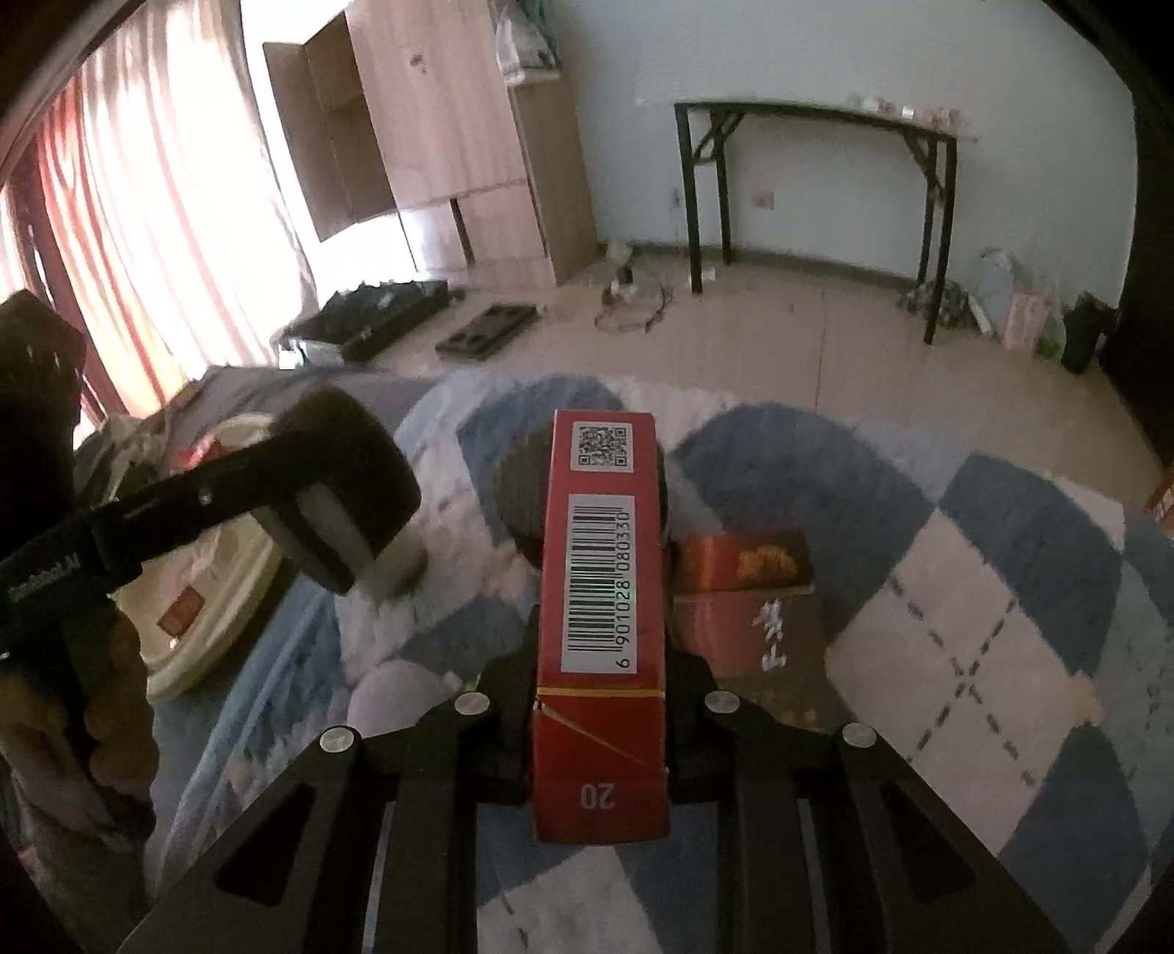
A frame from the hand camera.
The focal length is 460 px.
distance from camera to the box at 596,733? Use cm. A rough figure will do.
8 cm.
teleop here, will the box at 596,733 fit between the pads at 1 cm open? (yes/no)
No.
